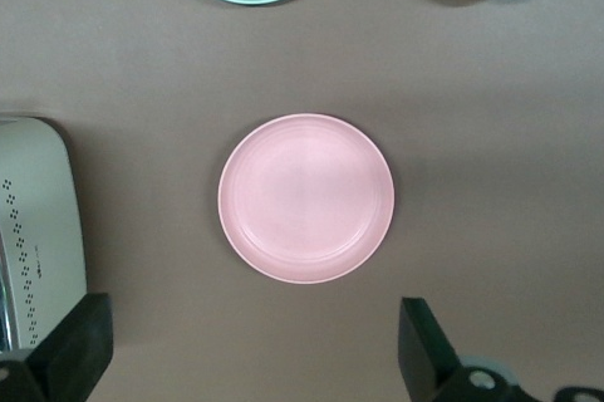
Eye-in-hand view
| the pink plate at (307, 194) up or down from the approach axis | down |
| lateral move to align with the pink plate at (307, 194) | right: 3.2 cm |
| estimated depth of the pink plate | 57.2 cm |
